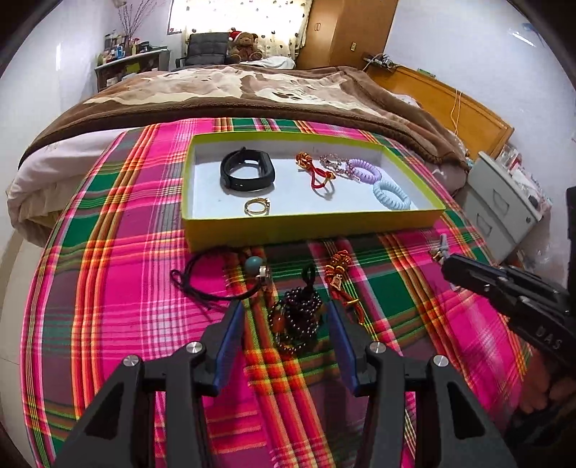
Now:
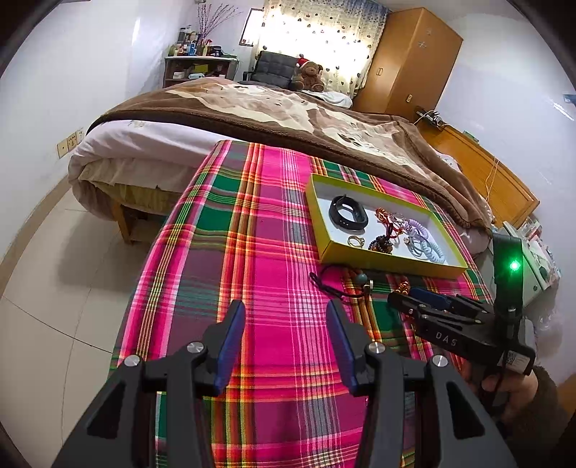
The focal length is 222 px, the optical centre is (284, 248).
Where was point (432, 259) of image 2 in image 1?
[391, 206]
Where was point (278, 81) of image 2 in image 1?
[213, 59]
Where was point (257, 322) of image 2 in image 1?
[106, 355]
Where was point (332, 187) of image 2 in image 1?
[230, 143]
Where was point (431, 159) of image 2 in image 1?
[385, 100]
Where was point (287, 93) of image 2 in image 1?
[221, 68]
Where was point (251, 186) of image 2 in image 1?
[129, 175]
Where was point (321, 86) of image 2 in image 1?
[259, 54]
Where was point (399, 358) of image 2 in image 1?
on the gripper
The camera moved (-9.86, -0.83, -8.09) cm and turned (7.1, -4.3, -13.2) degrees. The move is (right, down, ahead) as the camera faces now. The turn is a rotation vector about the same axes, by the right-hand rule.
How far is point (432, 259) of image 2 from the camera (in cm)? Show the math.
Same point in image 1: (391, 206)
Lens distortion: too large to triangulate
Estimated depth: about 30.9 cm
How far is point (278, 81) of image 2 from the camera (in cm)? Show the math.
Same point in image 1: (213, 59)
Lens distortion: too large to triangulate
Estimated depth: about 186.6 cm
